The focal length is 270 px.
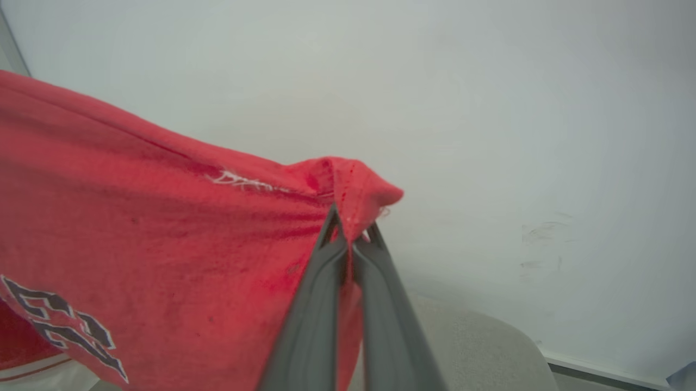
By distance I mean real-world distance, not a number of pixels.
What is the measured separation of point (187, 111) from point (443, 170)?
1.949 ft

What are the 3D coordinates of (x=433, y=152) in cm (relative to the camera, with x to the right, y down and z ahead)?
(16.8, -7.7, 51.6)

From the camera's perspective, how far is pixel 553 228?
1.724 ft

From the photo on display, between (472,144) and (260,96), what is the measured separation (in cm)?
43.1

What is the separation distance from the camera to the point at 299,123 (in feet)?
1.842

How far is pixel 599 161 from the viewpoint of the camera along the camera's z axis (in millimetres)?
445

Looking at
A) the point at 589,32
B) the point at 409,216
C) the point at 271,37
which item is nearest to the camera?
the point at 589,32

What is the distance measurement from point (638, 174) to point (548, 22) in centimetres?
30.7

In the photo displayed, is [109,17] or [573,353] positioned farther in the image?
[573,353]

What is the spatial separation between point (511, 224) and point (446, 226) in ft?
0.420

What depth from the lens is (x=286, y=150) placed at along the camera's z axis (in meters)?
0.602

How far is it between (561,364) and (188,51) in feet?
3.906

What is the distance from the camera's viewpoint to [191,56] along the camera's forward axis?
55.5 centimetres

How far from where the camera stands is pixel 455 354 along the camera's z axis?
0.413 metres

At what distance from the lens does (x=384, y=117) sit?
1.668ft

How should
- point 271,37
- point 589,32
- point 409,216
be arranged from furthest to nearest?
point 409,216 > point 271,37 > point 589,32

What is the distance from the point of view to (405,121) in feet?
1.646

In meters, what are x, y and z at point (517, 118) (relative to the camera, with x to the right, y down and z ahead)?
(0.291, -0.127, 0.448)

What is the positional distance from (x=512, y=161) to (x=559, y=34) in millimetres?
206

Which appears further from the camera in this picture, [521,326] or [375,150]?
[521,326]

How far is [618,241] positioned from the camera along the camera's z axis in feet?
1.644

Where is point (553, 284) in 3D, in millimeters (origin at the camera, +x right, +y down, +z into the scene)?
(466, 209, 588)

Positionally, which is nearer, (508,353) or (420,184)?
(508,353)
